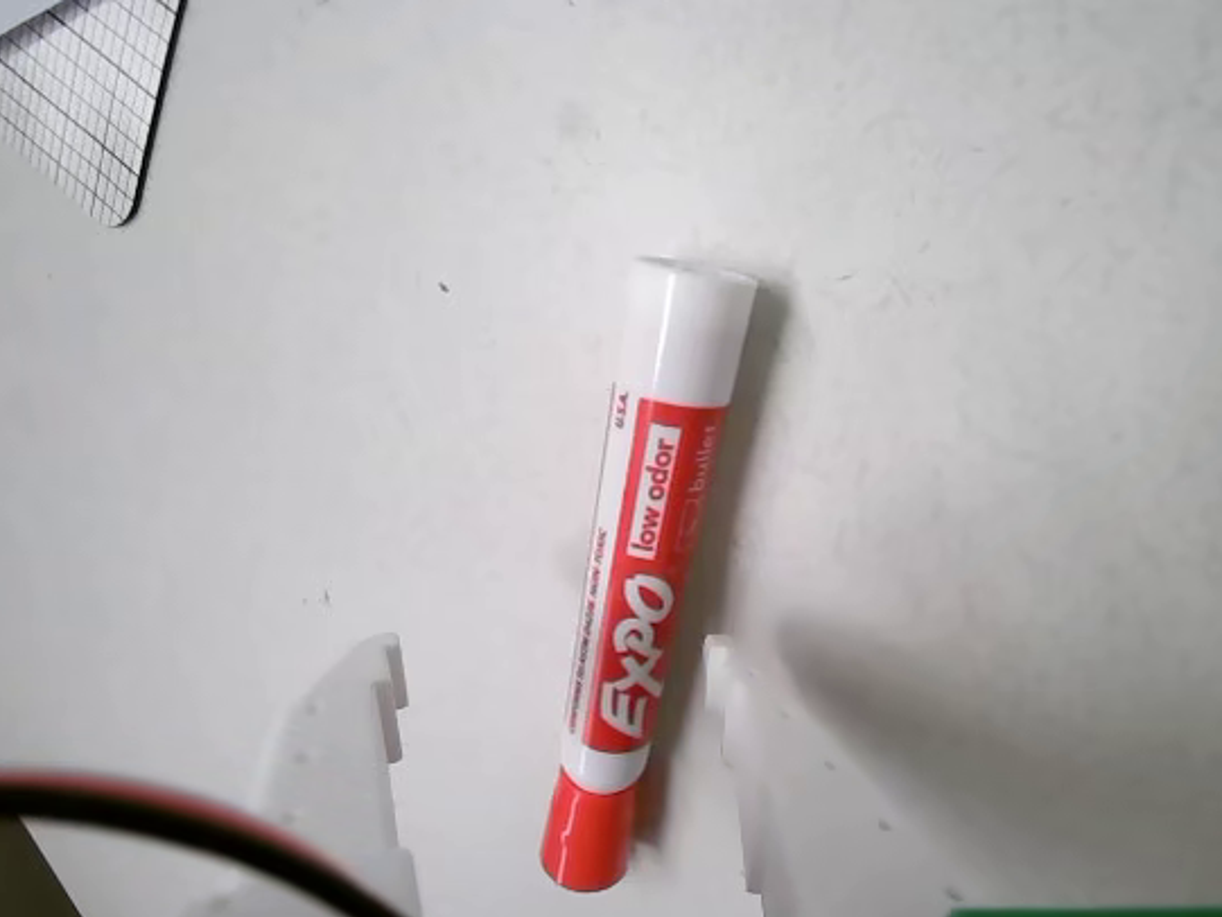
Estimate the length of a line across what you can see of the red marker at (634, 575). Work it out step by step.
Physical size ≈ 1.6 cm
Edge pixels: (589, 566), (684, 587)
Size in pixels = √((684 − 589)² + (587 − 566)²) = 97 px
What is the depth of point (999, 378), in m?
0.114
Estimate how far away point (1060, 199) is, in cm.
10.4
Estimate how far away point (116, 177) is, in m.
0.166
